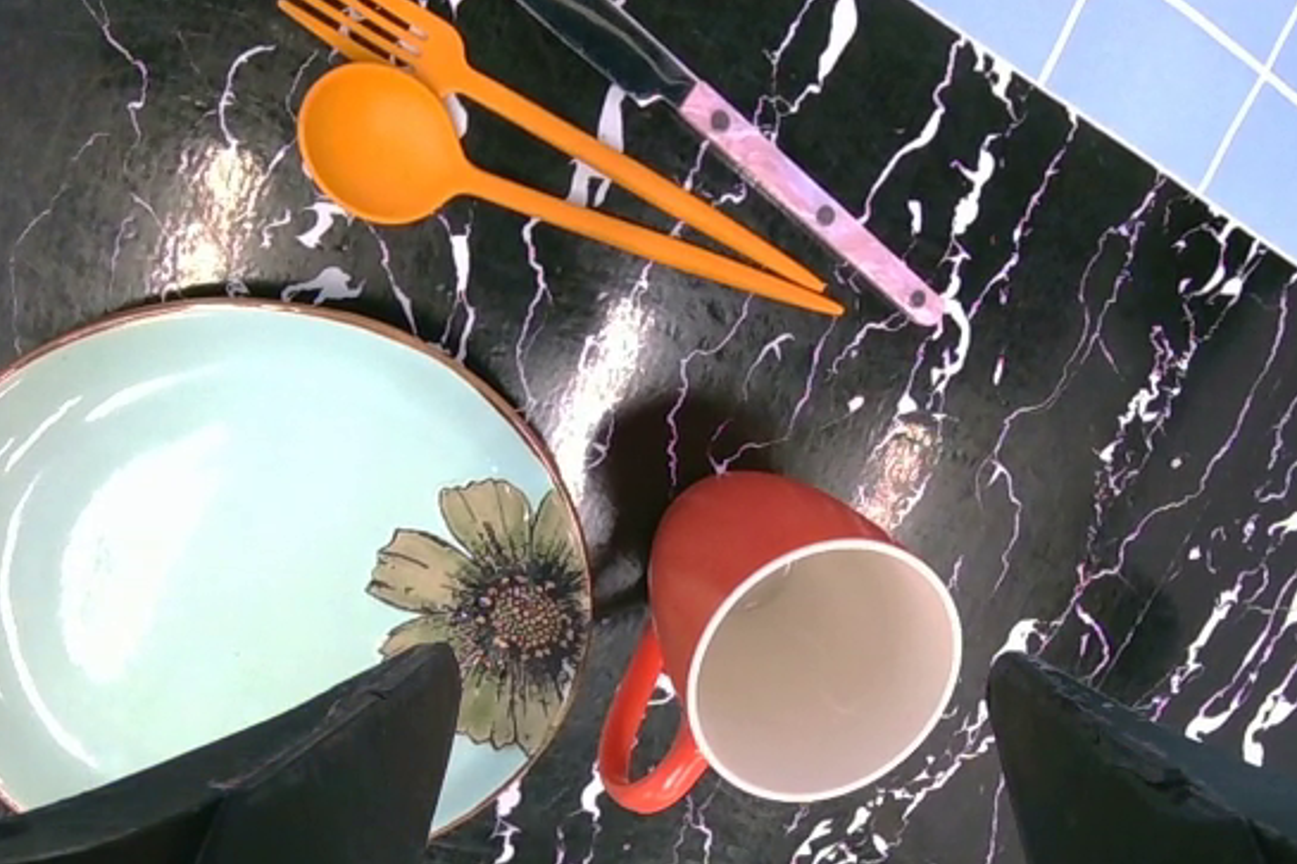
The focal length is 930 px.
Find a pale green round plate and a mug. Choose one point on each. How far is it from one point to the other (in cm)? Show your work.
Pale green round plate: pixel (239, 503), depth ≈ 28.9 cm
Mug: pixel (805, 636), depth ≈ 32.8 cm
Gap across the image ≈ 18.6 cm
Depth gap = 32.8 − 28.9 = 3.9 cm
Straight-line distance = √(gap across the image² + depth gap²) = √(18.6² + 3.9²) = 19.0 cm
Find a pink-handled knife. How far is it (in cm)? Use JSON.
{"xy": [598, 10], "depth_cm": 27.1}
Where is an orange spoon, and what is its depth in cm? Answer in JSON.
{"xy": [381, 146], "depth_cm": 25.9}
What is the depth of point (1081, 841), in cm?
11.3
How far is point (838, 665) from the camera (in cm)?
30.7
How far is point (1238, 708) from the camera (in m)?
0.47
